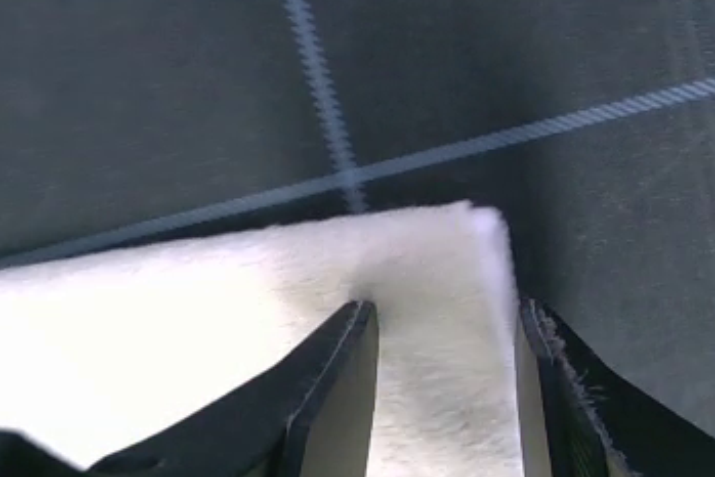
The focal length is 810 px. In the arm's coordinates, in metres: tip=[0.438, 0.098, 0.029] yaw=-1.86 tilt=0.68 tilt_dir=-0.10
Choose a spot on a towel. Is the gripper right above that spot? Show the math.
Towel: at (89, 353)
Spot straight below the gripper: (445, 321)
Offset right in the image ≈ -0.074 m
Offset up in the image ≈ -0.011 m
Image right, in the arm's axes = (cos(yaw), sin(yaw)) = (cos(-1.86), sin(-1.86)) = (-0.285, -0.958)
Image up, in the arm's axes = (-sin(yaw), cos(yaw)) = (0.958, -0.285)
Move = offset right × image right + offset up × image up = -0.074 × (-0.285, -0.958) + (-0.011) × (0.958, -0.285) = (0.011, 0.074) m
Goal = tip + move = (0.438, 0.098) + (0.011, 0.074) = (0.449, 0.172) m
Length of the move = √(0.011² + 0.074²) = 0.075 m
Lined up (within 0.02 m)? 0.075 ≥ 0.02, so no
